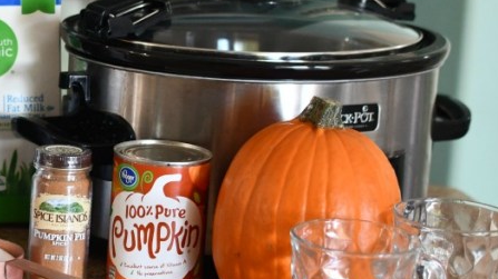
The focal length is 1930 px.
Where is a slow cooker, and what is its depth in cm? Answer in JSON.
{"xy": [263, 70], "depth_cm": 152.0}
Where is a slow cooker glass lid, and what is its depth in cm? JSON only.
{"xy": [279, 31], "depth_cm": 157.7}
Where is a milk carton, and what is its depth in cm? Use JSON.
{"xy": [5, 59], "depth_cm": 166.1}
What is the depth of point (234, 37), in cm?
156.9
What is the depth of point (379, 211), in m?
1.45
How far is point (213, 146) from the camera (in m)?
1.54
